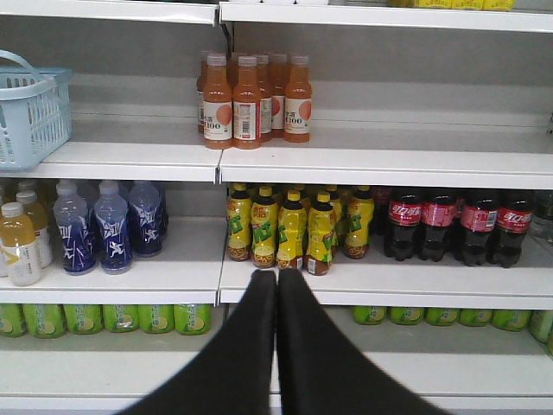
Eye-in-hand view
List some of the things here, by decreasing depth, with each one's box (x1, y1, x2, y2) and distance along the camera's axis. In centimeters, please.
- green can: [459, 309, 493, 327], 124.3 cm
- green can: [353, 305, 387, 325], 123.8 cm
- green can: [425, 308, 459, 326], 123.2 cm
- green can: [390, 307, 424, 325], 123.1 cm
- green can: [492, 310, 531, 331], 121.8 cm
- green can: [138, 304, 175, 334], 117.3 cm
- green can: [174, 304, 212, 335], 117.2 cm
- green can: [103, 304, 139, 333], 117.1 cm
- green can: [64, 304, 103, 335], 115.8 cm
- green can: [22, 304, 66, 338], 113.7 cm
- blue bottle: [129, 181, 162, 257], 103.6 cm
- orange sauce bottle: [269, 54, 288, 137], 100.9 cm
- orange sauce bottle: [284, 55, 312, 143], 99.1 cm
- blue bottle: [94, 180, 132, 274], 96.1 cm
- blue bottle: [53, 181, 96, 275], 95.3 cm
- orange sauce bottle: [232, 56, 262, 150], 92.2 cm
- white capped juice bottle: [0, 202, 41, 286], 91.9 cm
- orange sauce bottle: [203, 54, 232, 150], 91.4 cm
- light blue plastic basket: [0, 49, 72, 170], 78.5 cm

